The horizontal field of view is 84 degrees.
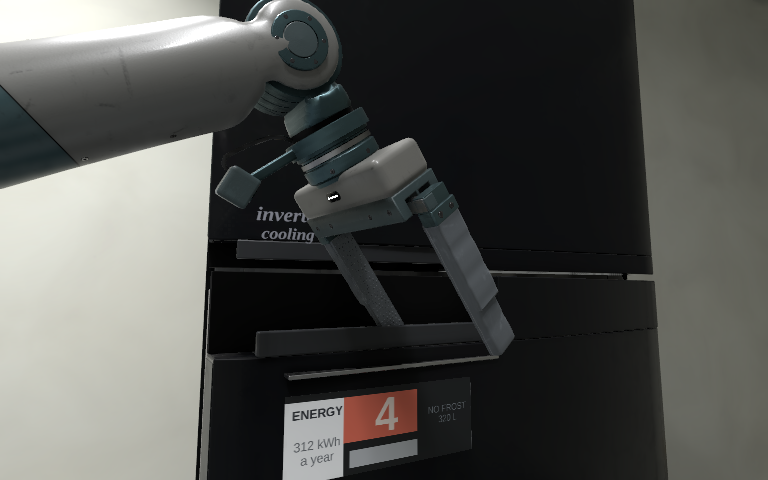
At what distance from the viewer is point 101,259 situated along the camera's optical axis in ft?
3.588

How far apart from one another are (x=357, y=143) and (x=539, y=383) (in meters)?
0.378

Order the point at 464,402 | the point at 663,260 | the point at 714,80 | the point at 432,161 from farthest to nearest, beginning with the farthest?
the point at 714,80 → the point at 663,260 → the point at 432,161 → the point at 464,402

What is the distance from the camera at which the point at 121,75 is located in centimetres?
24.5

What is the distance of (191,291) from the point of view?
1154mm

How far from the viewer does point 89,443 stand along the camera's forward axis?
41.04 inches

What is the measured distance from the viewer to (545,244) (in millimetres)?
620

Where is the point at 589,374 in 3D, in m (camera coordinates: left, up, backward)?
(-0.274, -0.179, -0.573)

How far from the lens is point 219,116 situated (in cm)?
28.7

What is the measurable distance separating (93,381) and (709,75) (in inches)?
102.87

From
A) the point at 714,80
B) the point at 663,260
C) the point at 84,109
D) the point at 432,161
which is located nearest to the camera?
the point at 84,109

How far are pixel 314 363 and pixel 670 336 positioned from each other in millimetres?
1794

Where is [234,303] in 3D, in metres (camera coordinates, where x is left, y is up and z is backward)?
(0.139, -0.059, -0.401)

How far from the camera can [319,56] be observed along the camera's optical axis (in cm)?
29.9

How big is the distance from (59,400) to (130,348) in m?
0.184

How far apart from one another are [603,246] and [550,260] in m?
0.108

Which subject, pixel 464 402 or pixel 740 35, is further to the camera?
pixel 740 35

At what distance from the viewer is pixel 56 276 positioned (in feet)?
3.472

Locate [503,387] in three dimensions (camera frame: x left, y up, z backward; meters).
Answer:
(-0.136, -0.168, -0.491)

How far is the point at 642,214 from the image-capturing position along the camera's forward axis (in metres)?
0.706

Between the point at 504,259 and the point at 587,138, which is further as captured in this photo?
the point at 587,138

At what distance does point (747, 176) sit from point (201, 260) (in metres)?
2.324

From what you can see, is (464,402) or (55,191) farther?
(55,191)
